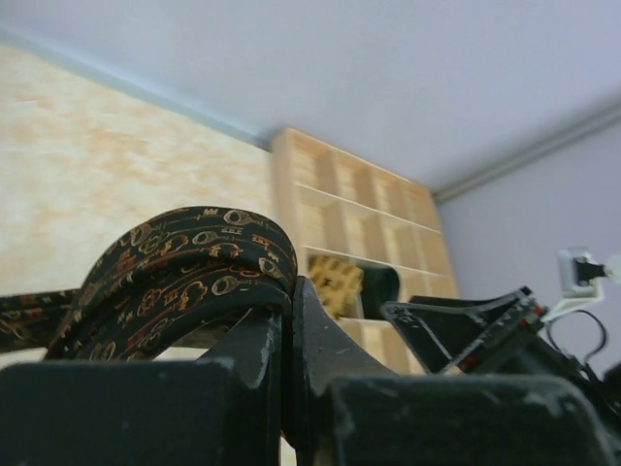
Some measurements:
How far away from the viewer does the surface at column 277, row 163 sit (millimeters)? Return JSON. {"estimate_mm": 728}
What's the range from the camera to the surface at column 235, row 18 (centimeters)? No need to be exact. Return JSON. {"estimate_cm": 54}
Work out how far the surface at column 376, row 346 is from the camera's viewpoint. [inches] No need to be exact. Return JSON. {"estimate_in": 29}
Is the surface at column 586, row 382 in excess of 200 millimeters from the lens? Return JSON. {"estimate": true}
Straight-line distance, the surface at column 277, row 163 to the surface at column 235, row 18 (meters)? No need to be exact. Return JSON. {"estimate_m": 0.25}
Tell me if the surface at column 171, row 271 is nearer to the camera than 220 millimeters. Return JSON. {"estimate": true}
